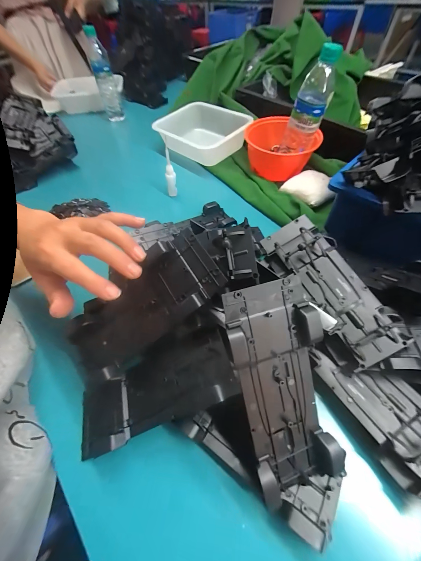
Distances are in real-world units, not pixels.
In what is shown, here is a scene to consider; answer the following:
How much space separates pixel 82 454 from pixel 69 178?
634 millimetres

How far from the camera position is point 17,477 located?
0.186 m

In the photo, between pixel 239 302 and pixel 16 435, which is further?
pixel 16 435

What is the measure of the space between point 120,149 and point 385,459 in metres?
0.960

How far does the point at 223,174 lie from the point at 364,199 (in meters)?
0.347

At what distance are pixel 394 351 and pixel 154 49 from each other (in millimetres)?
1103

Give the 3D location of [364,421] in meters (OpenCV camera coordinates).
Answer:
(0.159, 0.145, 0.234)

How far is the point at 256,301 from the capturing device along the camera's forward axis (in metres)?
0.188

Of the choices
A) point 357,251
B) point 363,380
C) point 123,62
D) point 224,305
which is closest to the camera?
point 224,305

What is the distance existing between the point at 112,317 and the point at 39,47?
1.208m

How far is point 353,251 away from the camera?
1.189 feet

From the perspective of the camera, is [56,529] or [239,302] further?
[56,529]

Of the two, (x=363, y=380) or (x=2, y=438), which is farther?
(x=363, y=380)

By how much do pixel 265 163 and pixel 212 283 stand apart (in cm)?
50.0

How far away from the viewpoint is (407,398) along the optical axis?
241mm

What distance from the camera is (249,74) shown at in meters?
0.718

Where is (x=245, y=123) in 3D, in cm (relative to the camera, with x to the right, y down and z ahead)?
(8.9, -39.8, 57.8)

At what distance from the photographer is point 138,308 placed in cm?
24.4

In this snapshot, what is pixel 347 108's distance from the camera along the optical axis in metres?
0.627

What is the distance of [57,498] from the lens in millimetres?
443

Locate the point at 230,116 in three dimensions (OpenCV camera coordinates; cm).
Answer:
(5.4, -44.2, 61.5)

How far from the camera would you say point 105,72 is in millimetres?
673

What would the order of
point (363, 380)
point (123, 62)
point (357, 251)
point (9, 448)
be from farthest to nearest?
point (123, 62)
point (357, 251)
point (363, 380)
point (9, 448)
